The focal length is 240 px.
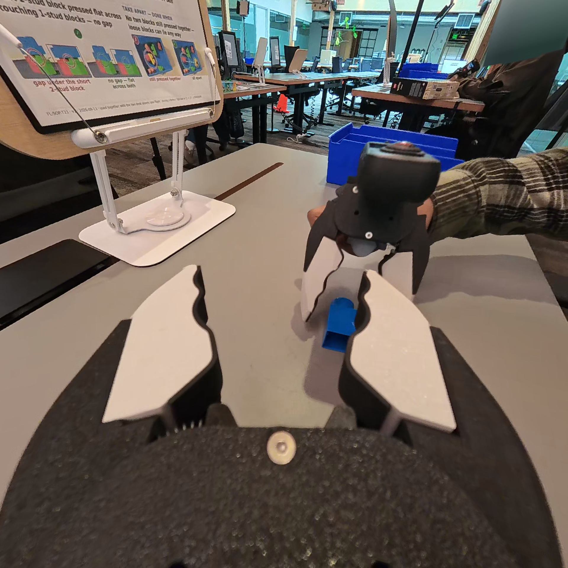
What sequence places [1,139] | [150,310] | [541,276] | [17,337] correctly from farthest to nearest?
[541,276]
[17,337]
[1,139]
[150,310]

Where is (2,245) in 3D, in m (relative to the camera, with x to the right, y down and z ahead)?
(-0.417, -0.057, 0.353)

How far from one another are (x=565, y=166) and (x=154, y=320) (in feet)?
1.36

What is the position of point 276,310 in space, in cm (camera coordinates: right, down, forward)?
(-0.9, 3.2, 29.5)

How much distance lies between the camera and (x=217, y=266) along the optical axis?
34.7cm

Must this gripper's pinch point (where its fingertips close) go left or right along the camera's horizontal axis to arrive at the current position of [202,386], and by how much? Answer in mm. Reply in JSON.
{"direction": "left", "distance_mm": 22}

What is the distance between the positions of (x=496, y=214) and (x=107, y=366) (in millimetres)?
365

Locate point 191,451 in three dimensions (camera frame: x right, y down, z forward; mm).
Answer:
(-19, 34, 48)

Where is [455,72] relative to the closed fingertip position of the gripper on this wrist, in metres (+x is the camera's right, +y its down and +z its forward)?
(1.106, -1.349, 1.390)

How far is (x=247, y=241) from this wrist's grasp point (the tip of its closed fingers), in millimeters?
271

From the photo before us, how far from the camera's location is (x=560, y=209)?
25.9 centimetres

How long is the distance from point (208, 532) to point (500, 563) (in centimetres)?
4.6

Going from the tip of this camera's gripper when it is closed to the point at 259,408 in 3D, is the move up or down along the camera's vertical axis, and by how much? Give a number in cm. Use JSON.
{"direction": "down", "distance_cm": 12.0}

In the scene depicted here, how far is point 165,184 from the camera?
0.54 meters

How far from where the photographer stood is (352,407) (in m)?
0.07

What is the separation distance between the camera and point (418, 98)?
4.541 feet

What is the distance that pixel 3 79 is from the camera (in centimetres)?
19.2

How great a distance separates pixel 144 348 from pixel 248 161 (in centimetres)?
73.0

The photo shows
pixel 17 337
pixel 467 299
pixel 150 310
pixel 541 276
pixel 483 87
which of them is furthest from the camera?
pixel 483 87

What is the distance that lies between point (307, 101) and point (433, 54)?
281.4 cm

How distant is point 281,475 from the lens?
45 mm

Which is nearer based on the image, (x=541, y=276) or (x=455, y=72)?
(x=541, y=276)

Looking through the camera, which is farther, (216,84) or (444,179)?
(216,84)

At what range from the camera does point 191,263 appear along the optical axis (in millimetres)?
350

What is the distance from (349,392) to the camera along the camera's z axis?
7.4 centimetres

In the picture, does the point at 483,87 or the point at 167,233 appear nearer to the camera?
the point at 167,233

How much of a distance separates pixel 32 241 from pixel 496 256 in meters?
0.75
